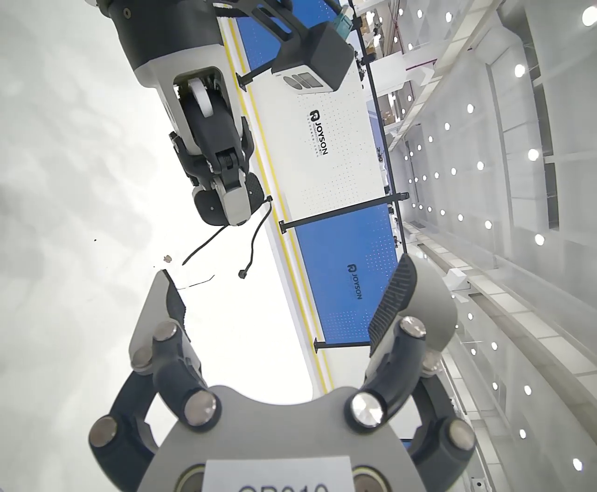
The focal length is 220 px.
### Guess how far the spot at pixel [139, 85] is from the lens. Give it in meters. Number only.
0.330

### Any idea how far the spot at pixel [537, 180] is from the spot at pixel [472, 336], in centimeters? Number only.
329.3

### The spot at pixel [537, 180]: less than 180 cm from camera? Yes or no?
no

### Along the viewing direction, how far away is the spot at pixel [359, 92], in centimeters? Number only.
146.9

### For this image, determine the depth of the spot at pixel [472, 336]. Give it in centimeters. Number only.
468.9

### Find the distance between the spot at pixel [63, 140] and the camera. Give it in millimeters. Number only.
230

